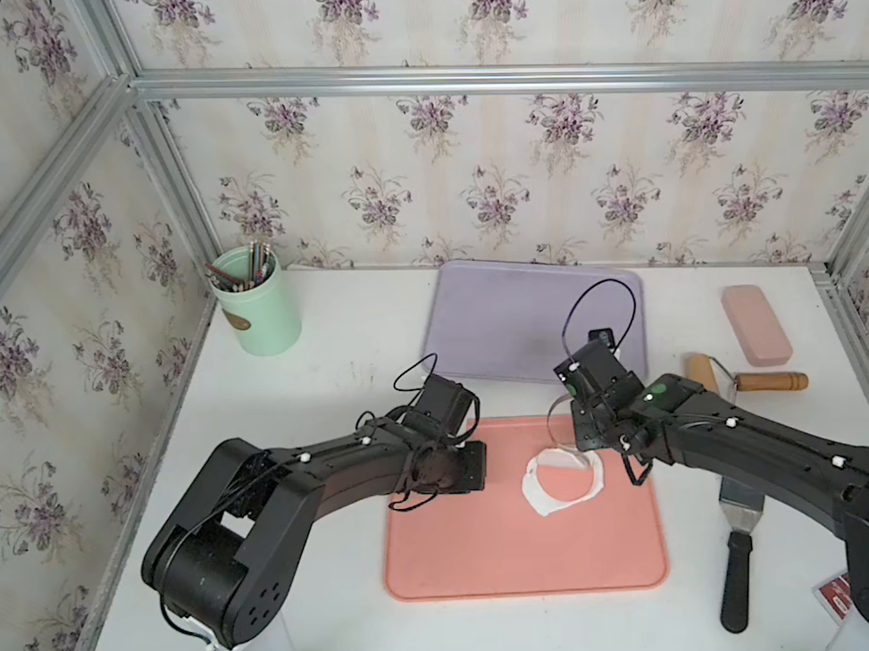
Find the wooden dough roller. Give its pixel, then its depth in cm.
(745, 379), 103.9 cm
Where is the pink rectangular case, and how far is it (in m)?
(762, 337), 1.108 m
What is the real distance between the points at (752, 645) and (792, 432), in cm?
41.6
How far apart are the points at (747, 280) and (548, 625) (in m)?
0.73
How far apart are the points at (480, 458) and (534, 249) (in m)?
0.51
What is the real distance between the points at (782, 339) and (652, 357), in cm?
22.2
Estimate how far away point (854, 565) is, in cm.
48.4
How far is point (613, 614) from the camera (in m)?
0.84
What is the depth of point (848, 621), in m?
0.56
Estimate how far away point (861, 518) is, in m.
0.46
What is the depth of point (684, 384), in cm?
64.3
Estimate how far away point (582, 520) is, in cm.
91.9
